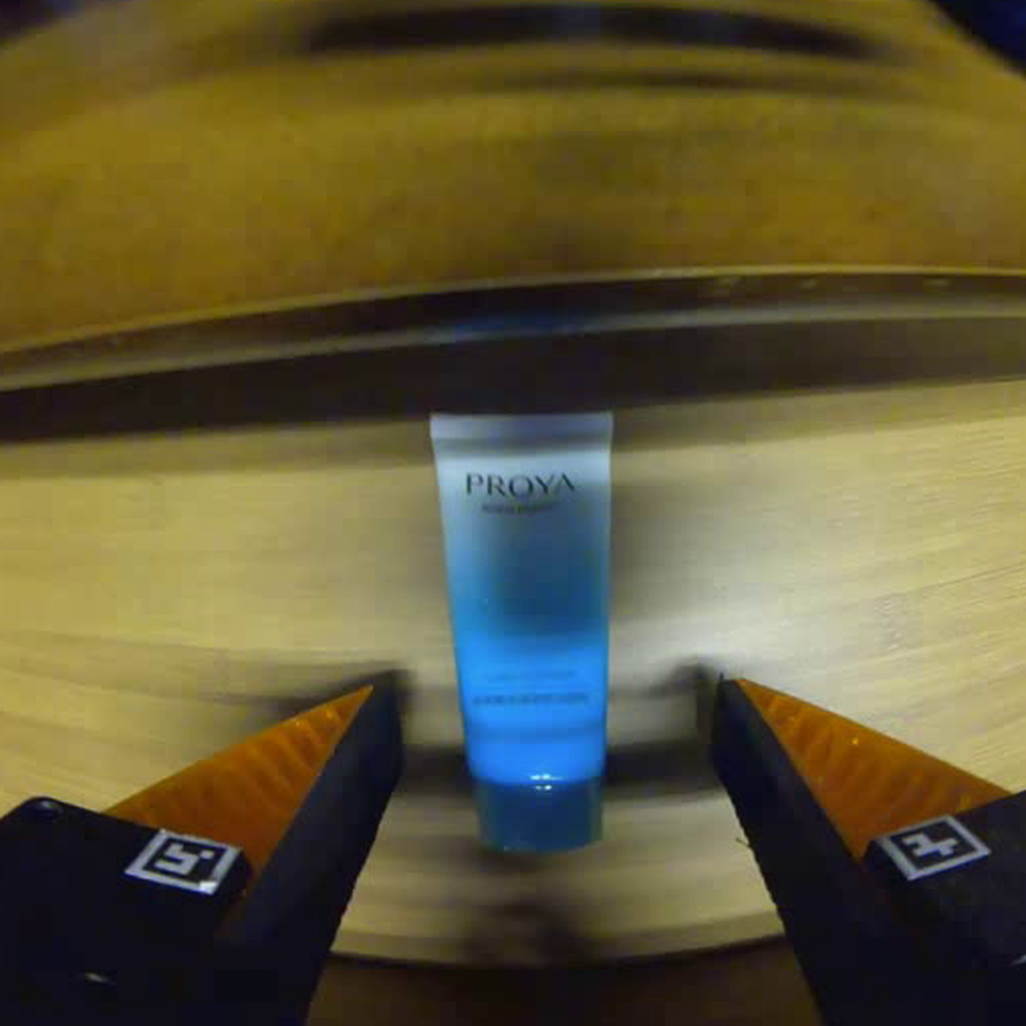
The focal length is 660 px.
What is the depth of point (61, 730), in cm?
15.5
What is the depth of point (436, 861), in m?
0.147
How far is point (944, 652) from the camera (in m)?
0.157
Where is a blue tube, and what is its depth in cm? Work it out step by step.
Position in the image: (527, 627)
Opposite edges: (452, 632), (609, 632)
Size in pixels = 609 − 452 = 157 px
Real size ≈ 3.3 cm
Distance from the camera = focal length × real size / size in pixels = 660 × 3.3 / 157 = 13.9 cm
